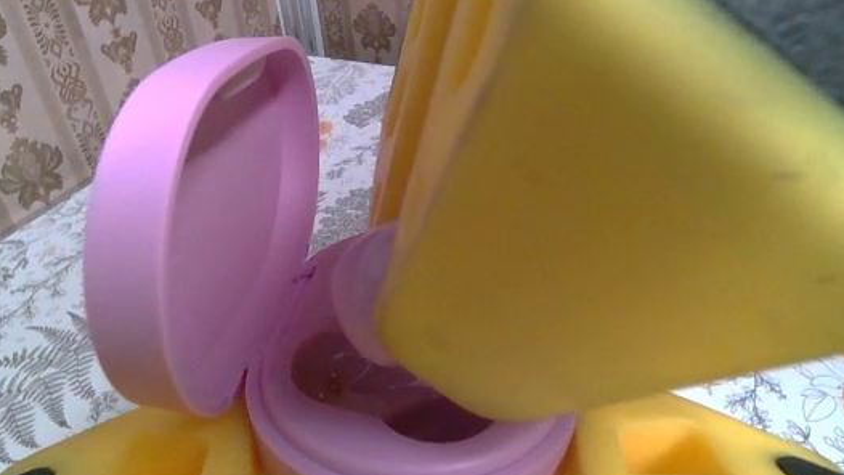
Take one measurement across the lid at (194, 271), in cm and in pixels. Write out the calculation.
Physical size ≈ 4.0 cm
Endpoints: (178, 410), (221, 42)
Size in pixels = √((221 − 178)² + (410 − 42)²) = 371 px
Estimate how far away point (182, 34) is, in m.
0.74
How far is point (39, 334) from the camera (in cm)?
44.4
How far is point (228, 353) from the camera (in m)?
0.08
